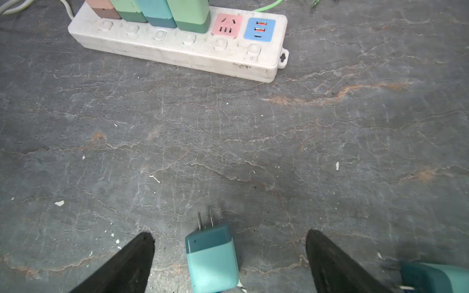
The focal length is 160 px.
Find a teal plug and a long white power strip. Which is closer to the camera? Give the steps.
Teal plug: at (212, 261), depth ≈ 14.2 cm
Long white power strip: at (177, 50), depth ≈ 20.8 cm
Compare the depths: 14.2 < 20.8
Answer: teal plug
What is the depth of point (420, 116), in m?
0.19
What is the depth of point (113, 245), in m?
0.17
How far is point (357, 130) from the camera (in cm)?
18.8
